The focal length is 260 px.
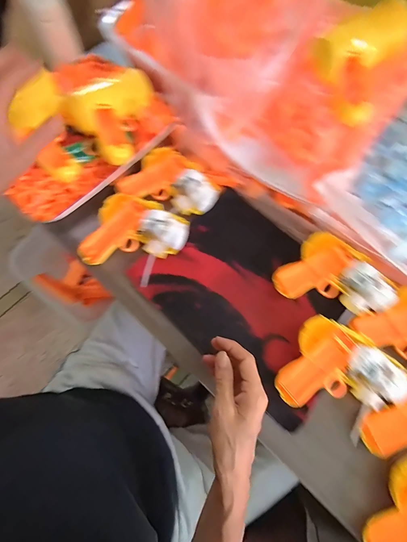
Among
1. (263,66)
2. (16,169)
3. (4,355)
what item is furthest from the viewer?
(4,355)

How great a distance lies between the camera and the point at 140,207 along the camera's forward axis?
0.409 m

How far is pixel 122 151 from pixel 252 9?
25.2 cm

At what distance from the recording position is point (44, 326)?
1055 millimetres

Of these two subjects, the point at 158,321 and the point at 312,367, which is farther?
the point at 158,321

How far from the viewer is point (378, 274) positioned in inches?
15.24

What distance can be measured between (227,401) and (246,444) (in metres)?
0.042

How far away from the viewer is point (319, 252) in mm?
397

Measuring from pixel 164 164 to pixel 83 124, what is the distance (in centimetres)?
13.8

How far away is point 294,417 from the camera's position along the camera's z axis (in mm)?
343

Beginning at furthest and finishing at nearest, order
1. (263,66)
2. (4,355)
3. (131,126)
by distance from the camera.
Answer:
1. (4,355)
2. (131,126)
3. (263,66)

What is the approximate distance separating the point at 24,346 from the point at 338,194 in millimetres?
1181

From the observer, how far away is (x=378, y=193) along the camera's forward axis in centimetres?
37.4

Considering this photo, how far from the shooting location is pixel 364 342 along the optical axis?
34.9cm

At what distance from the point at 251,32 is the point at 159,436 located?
0.603m

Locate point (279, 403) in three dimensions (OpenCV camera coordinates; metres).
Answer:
(0.100, 0.175, 0.347)

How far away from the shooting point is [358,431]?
0.332 metres

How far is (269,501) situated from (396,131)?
594 millimetres

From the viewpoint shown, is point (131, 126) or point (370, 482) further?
point (131, 126)

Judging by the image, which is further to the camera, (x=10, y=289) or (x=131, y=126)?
(x=10, y=289)

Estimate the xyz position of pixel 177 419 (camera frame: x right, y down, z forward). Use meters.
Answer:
(-0.052, 0.294, 0.521)

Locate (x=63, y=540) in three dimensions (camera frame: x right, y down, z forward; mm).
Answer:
(-93, 180, 175)

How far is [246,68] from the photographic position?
0.346 metres
